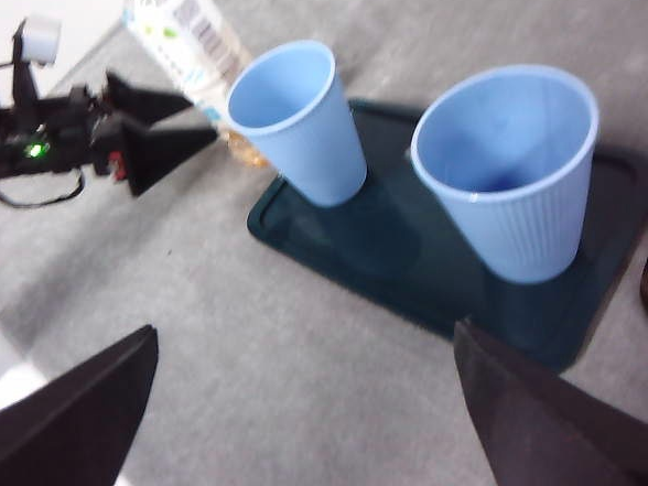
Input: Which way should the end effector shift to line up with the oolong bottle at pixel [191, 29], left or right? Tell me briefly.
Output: Easy: left.
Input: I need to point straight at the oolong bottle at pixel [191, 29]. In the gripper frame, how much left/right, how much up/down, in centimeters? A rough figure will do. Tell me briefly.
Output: Move 8 centimetres to the left and 7 centimetres up.
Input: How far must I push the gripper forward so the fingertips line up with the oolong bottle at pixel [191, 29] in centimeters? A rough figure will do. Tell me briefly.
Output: Around 29 centimetres to go.
